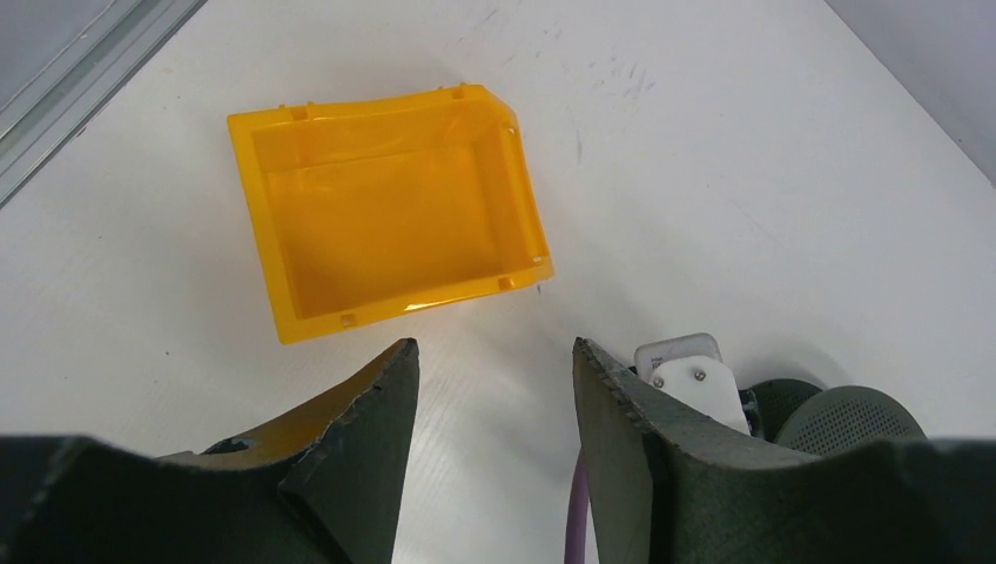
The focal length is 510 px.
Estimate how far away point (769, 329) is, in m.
0.454
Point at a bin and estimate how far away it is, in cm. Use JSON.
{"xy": [388, 235], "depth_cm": 35.5}
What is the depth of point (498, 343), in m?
0.373
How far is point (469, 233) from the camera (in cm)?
37.3
